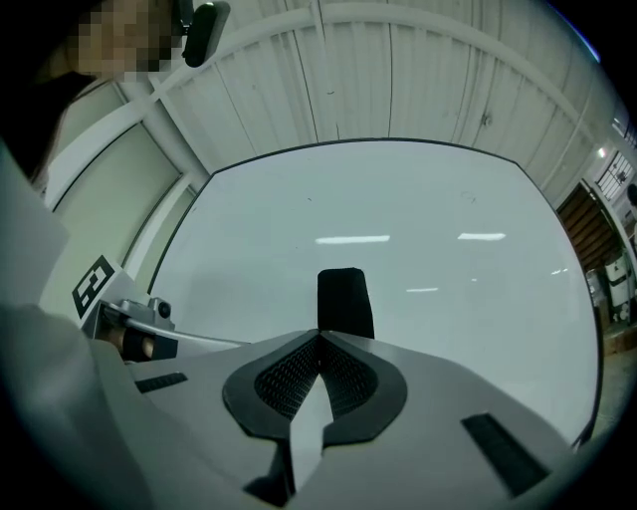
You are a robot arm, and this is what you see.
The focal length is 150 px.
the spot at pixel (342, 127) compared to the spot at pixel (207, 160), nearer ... The spot at pixel (342, 127).
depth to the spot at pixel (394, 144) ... 0.357 m.
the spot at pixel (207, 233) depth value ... 0.328 m.
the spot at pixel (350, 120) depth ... 1.178 m.
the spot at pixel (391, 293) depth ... 0.182 m.
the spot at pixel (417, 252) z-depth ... 0.200 m.
